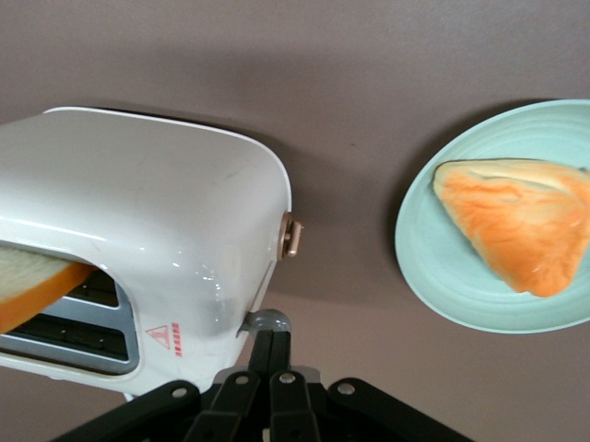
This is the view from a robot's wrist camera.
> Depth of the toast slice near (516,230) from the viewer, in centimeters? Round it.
Looks like 24 centimeters.
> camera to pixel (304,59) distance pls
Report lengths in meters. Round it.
It's about 0.26 meters away.
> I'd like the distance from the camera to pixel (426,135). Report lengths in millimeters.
Estimated at 268 millimeters.
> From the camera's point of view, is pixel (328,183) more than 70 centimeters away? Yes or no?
no
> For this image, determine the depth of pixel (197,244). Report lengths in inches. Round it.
Close to 7 inches.
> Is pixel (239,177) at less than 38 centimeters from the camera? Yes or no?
yes
